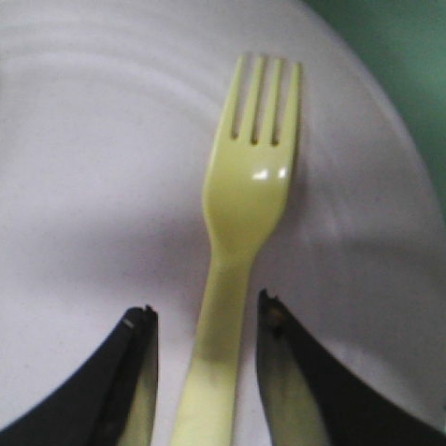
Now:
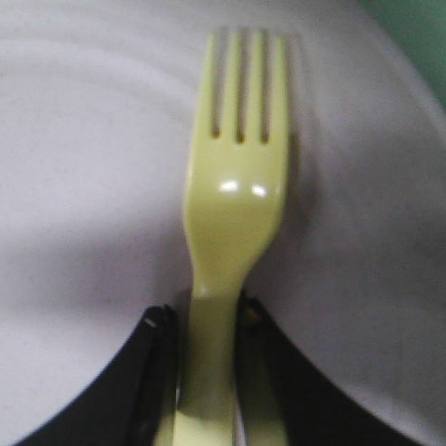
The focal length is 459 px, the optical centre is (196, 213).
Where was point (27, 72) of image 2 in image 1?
[75, 78]
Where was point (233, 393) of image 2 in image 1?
moved
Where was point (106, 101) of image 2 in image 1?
[138, 105]
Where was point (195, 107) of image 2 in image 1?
[212, 113]
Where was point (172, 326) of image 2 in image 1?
on the gripper
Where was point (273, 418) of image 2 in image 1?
on the gripper
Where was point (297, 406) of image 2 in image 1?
on the gripper
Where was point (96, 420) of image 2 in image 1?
on the gripper
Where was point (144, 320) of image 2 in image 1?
on the gripper
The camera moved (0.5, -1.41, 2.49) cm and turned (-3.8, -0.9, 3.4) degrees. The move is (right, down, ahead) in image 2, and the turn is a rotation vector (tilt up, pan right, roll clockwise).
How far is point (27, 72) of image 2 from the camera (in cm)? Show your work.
In image 1: (75, 78)
Lens distortion: small
Without the rotation = (75, 78) rotated by (3.8, 0.9, -3.4) degrees = (71, 52)
Shift in x = 71 − 27 = 44 px
Pixels from centre = 71 − 196 = -125 px
Depth = (focal length × move right − pixels from centre × move ahead) / shift = (459 × 0.5 − (-125) × 2.49) / 44 = (229.5 − (-311.25)) / 44 = 540.75 / 44 = 12.3 cm
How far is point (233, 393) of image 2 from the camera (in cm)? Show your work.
In image 1: it moved, so can't triangulate
Estimated depth ≈ 10.9 cm
